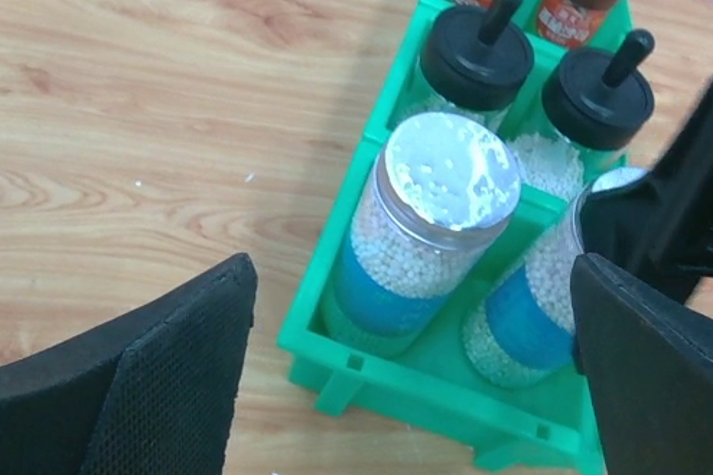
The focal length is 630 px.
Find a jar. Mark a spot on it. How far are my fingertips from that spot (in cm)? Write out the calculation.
Where the fingertips would meet: at (417, 263), depth ≈ 14.9 cm
Jar: at (442, 192), depth ≈ 23.4 cm
Forward = object depth - fingertip depth = 23.4 - 14.9 = 8.5 cm
Right of the fingertips ≈ 0.9 cm
Down from the fingertips ≈ -1.6 cm
Straight-line distance = √(forward² + right² + down²) = √(8.5² + 0.9² + (-1.6)²) = 8.7 cm
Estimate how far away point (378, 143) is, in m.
0.334
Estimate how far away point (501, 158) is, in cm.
25.2
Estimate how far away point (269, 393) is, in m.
0.325
